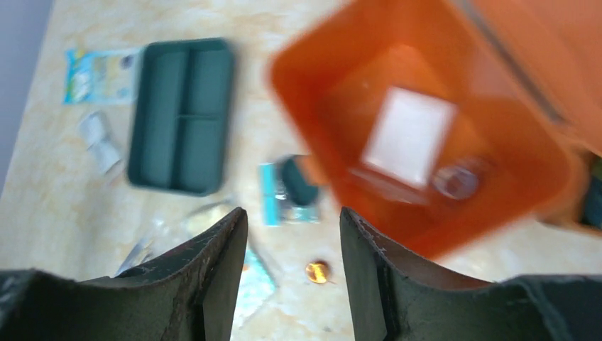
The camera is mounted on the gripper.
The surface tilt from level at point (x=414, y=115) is 2°.
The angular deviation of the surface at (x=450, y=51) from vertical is 0°.
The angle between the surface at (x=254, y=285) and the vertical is 79°.
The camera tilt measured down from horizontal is 71°.
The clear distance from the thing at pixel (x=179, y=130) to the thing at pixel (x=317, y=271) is 0.150 m.
